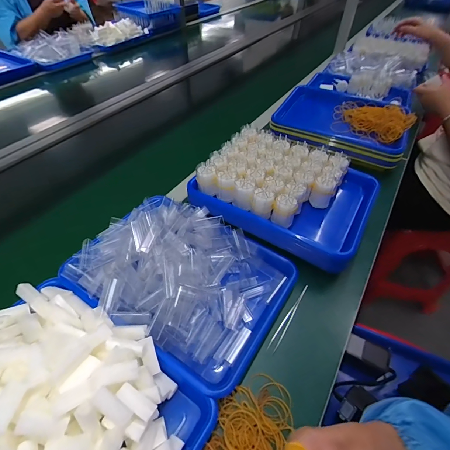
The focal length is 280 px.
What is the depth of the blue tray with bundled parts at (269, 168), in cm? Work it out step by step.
Edges: (198, 164), (359, 244)
Physical size ≈ 35.6 cm
Size in the image = √((359 − 198)² + (244 − 164)²) = 180 px
Distance from the camera = focal length × physical size / size in the image = 280 × 35.6 / 180 = 55.4 cm
